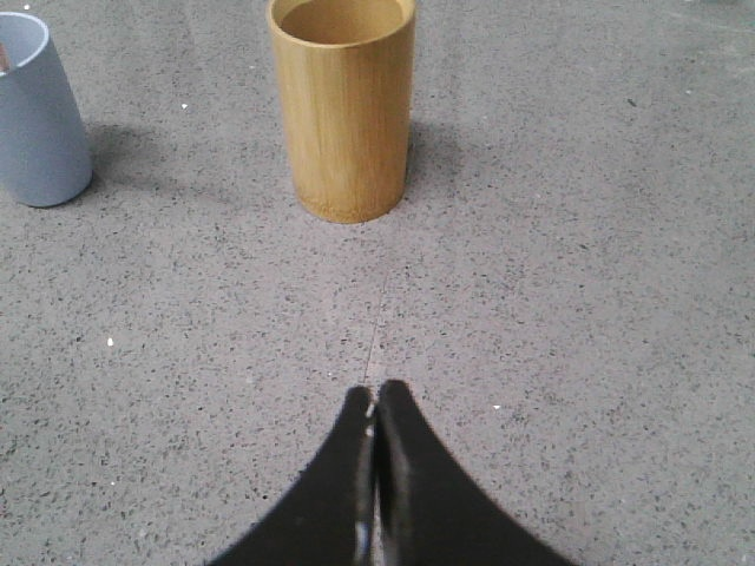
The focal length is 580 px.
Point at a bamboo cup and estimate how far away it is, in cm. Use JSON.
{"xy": [345, 52], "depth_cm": 28.5}
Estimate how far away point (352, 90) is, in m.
0.303
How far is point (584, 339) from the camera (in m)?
0.332
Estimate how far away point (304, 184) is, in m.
0.368
